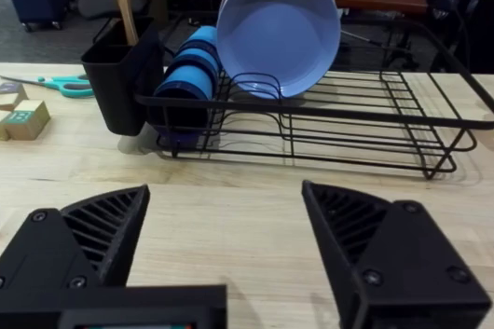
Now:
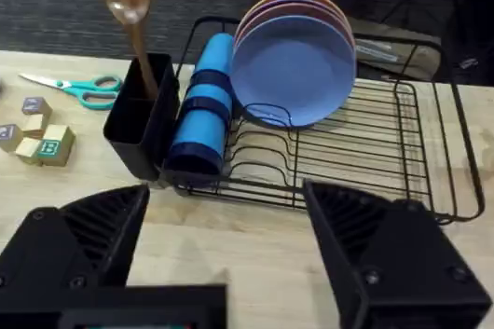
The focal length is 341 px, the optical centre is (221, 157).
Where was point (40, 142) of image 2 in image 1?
[10, 112]
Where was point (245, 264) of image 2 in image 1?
[242, 216]
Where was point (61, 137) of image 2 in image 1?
[35, 108]
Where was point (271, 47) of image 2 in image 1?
[256, 12]
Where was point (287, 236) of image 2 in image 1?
[290, 189]
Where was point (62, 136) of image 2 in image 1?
[36, 108]
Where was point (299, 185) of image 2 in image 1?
[297, 146]
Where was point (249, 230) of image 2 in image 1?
[244, 186]
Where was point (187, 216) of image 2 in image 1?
[172, 176]
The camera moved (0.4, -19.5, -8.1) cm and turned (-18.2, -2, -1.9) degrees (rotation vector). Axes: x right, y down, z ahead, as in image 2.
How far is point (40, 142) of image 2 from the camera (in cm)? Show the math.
Match in image 1: (10, 112)
Lens distortion: small
With the camera's turn undone = (10, 112) rotated by (18.2, 2, 1.9) degrees = (9, -13)
Disparity in y = -13 - 142 = -155 px
Pixels from centre = -13 - 157 = -170 px
Depth = (focal length · move down - pixels from centre · move ahead) / disparity = (341 · (-19.5) - (-170) · (-8.1)) / (-155) = (-6649.5 - 1377) / (-155) = -8026.5 / (-155) = 51.8 cm
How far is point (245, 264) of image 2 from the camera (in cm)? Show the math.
Match in image 1: (242, 216)
Lens distortion: small
With the camera's turn undone = (242, 216) rotated by (18.2, 2, 1.9) degrees = (254, 108)
Disparity in y = 108 - 264 = -156 px
Pixels from centre = 108 - 157 = -49 px
Depth = (focal length · move down - pixels from centre · move ahead) / disparity = (341 · (-19.5) - (-49) · (-8.1)) / (-156) = (-6649.5 - 396.9) / (-156) = -7046.4 / (-156) = 45.2 cm
